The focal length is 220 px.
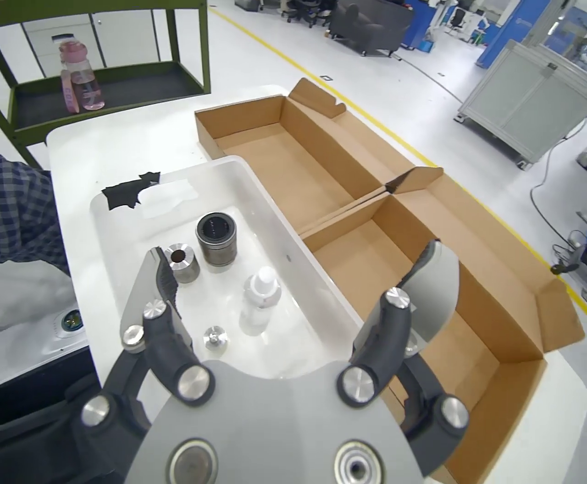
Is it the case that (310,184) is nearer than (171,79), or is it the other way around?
(310,184)

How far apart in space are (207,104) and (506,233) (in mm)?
749

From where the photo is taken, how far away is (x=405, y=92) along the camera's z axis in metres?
2.65

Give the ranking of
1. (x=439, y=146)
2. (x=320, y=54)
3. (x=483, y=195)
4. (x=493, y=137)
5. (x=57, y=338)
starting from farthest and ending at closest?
(x=320, y=54) → (x=493, y=137) → (x=439, y=146) → (x=483, y=195) → (x=57, y=338)

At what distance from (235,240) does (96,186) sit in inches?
11.18

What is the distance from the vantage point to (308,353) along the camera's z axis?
28.8 cm

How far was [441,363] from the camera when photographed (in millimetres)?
300

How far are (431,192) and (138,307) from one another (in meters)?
0.59

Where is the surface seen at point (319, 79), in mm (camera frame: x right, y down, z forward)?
(370, -1658, 2319)

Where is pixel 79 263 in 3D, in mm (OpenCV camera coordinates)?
(-290, 43, 299)

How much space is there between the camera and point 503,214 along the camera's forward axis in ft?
5.30

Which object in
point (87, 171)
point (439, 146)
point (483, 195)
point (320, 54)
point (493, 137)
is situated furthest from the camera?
point (320, 54)

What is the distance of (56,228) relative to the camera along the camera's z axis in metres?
0.40

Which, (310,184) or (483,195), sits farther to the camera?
(483,195)

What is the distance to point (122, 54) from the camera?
1.35 metres

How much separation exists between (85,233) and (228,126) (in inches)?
12.85

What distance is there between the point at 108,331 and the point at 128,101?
2.999 feet

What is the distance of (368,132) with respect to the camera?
2.015 feet

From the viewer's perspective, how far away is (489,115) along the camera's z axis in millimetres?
2259

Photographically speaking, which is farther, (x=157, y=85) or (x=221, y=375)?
(x=157, y=85)

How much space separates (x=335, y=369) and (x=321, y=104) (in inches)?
25.39

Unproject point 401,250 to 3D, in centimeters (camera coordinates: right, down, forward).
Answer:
(21.0, 3.2, 39.4)

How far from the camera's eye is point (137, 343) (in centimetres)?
7.7
